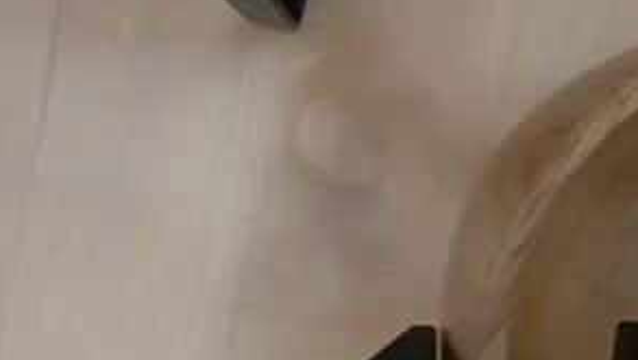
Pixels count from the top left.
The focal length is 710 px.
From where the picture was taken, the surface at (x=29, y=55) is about 17.2 cm away.
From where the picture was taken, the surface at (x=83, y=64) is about 17.0 cm away.
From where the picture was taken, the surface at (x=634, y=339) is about 9.0 cm away.
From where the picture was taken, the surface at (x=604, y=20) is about 15.5 cm away.
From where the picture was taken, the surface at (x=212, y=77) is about 16.6 cm away.
